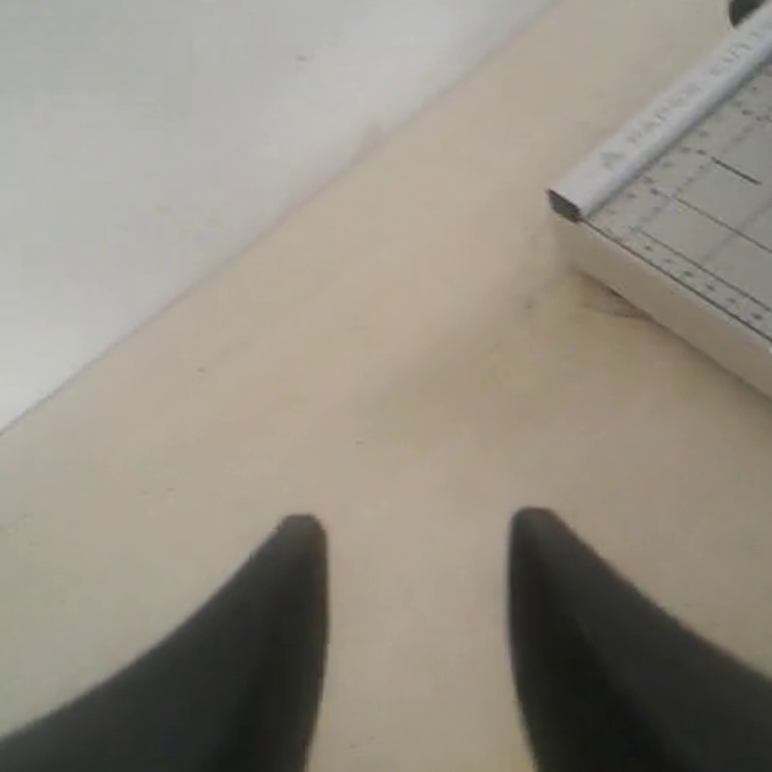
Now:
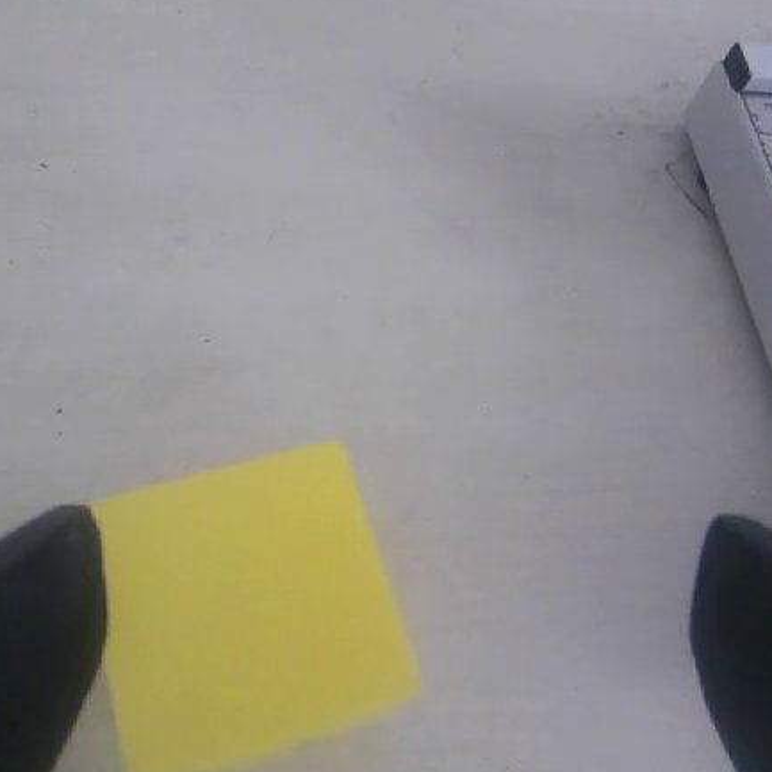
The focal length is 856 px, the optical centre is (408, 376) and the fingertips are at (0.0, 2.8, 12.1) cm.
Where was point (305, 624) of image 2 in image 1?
out of view
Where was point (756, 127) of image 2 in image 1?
[614, 238]
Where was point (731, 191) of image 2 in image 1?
[639, 291]
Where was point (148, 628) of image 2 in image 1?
out of view
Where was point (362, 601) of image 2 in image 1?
out of view
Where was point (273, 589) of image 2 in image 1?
out of view
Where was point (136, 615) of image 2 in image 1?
out of view
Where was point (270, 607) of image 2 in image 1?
out of view
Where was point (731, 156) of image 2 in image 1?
[616, 269]
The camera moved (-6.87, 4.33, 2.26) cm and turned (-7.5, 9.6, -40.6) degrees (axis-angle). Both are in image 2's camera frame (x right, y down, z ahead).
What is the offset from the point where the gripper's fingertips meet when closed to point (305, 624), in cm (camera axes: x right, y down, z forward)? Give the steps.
Same point in image 1: out of view, so can't triangulate
Estimated depth ~ 18.4 cm
Right of the camera = (x - centre x) * depth / focal length = (305 - 408) * 18.4 / 856 = -2.2 cm
Down from the camera = (y - centre y) * depth / focal length = (624 - 376) * 18.4 / 856 = 5.3 cm
From the fingertips = (right, down, depth) - fingertips = (-2.2, 5.3, 18.4) - (0.0, 2.8, 12.1) = (-2.2, 2.5, 6.3) cm
Is that point where the fingertips would close? no
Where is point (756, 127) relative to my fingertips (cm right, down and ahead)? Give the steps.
Same point in image 1: (614, 238)
Lens distortion: small
With the camera's turn undone = (614, 238) rotated by (7.5, -9.6, 40.6) degrees = (557, 254)
Shift in x = 557 - 756 = -199 px
Pixels from centre = 557 - 408 = 149 px
Depth = (focal length * move right - pixels from centre * move ahead) / shift = (856 * (-6.87) - 149 * 2.26) / (-199) = (-5880.72 - 336.74) / (-199) = -6217.46 / (-199) = 31.2 cm
Right of the camera ~ 12.6 cm
Down from the camera ~ -9.0 cm
From the fingertips = (right, down, depth) - fingertips = (12.6, -9.0, 31.2) - (0.0, 2.8, 12.1) = (12.6, -11.8, 19.1) cm
Is that point where the fingertips would close? no
